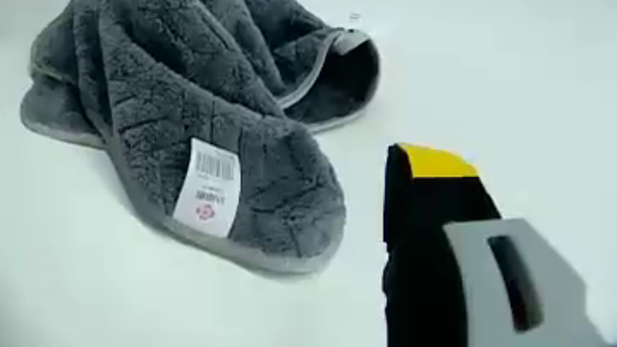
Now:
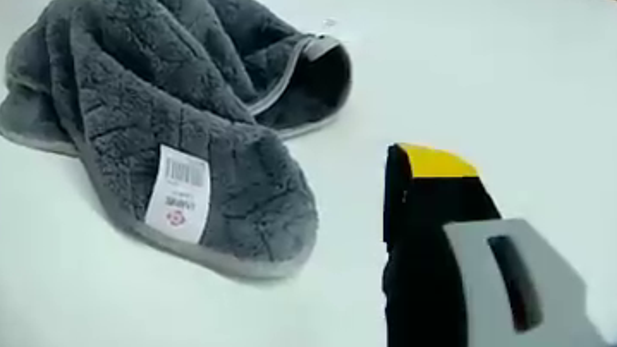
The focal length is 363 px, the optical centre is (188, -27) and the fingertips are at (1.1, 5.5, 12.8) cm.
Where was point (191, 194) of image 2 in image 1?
[221, 188]
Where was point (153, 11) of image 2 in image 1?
[186, 2]
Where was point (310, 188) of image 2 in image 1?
[339, 183]
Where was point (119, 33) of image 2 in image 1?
[150, 24]
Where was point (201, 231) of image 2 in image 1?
[230, 225]
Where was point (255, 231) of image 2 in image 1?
[283, 225]
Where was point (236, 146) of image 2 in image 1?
[266, 140]
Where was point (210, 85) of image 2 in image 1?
[241, 77]
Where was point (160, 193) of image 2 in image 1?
[191, 186]
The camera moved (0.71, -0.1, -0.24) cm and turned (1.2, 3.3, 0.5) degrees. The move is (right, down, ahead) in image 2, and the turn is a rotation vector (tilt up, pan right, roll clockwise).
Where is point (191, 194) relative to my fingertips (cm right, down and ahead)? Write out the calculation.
Match in image 1: (221, 188)
Lens distortion: too large to triangulate
Depth ≈ 16.8 cm
Right of the camera ≈ 0.2 cm
Down from the camera ≈ 11.8 cm
Offset = (right, down, depth) - fingertips = (0.2, 11.8, 16.8) - (1.1, 5.5, 12.8) = (-0.9, 6.3, 4.0) cm
Would closing now pinch that exact spot? no
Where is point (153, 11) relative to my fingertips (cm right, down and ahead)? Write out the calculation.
Match in image 1: (186, 2)
Lens distortion: too large to triangulate
Depth ≈ 21.1 cm
Right of the camera = (x - centre x) × depth / focal length = (153 - 188) × 21.1 / 363 = -2.0 cm
Down from the camera = (y - centre y) × depth / focal length = (11 - (-27)) × 21.1 / 363 = 2.2 cm
Offset = (right, down, depth) - fingertips = (-2.0, 2.2, 21.1) - (1.1, 5.5, 12.8) = (-3.1, -3.3, 8.3) cm
Would closing now pinch that exact spot? no
